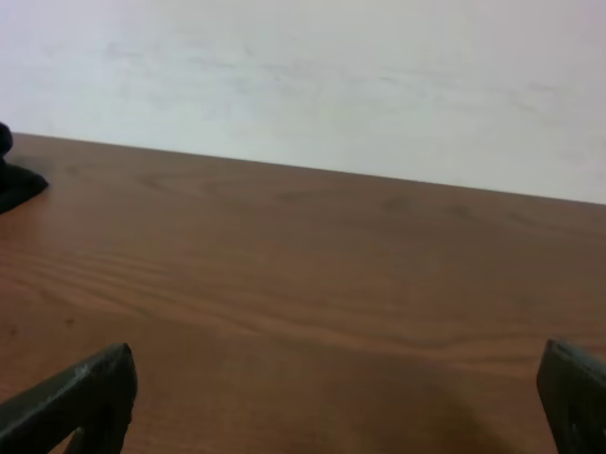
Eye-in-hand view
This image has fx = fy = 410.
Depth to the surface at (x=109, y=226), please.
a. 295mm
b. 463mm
b.
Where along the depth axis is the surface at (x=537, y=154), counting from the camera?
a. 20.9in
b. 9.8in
a.
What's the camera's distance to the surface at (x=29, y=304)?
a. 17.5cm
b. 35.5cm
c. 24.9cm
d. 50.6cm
b.
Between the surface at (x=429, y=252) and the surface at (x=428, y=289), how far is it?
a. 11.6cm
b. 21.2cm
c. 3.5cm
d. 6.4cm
d.
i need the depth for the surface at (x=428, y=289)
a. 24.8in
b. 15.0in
b.
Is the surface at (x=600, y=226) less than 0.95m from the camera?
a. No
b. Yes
b.
